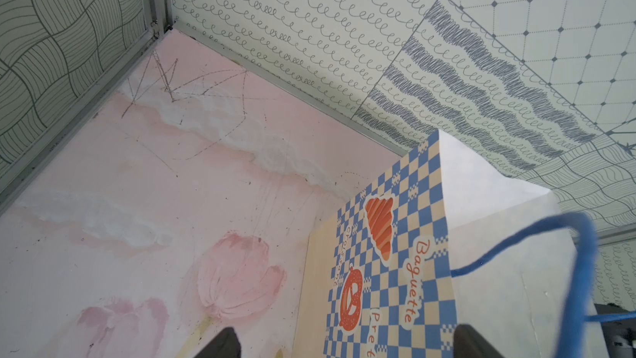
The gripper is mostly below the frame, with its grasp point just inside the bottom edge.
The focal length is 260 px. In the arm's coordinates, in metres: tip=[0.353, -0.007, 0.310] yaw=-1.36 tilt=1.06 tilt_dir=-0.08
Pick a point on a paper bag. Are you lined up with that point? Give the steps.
Paper bag: at (402, 289)
Spot straight below the gripper: (243, 349)
Offset right in the image ≈ 0.075 m
Offset up in the image ≈ 0.034 m
Image right, in the arm's axes = (cos(yaw), sin(yaw)) = (cos(-1.36), sin(-1.36)) = (0.209, -0.978)
Image up, in the arm's axes = (-sin(yaw), cos(yaw)) = (0.978, 0.209)
Move = offset right × image right + offset up × image up = 0.075 × (0.209, -0.978) + 0.034 × (0.978, 0.209) = (0.049, -0.066) m
Goal = tip + move = (0.353, -0.007) + (0.049, -0.066) = (0.402, -0.073) m
Distance to move = √(0.049² + (-0.066)²) = 0.082 m
Lined up (within 0.02 m)? 0.082 ≥ 0.02, so no
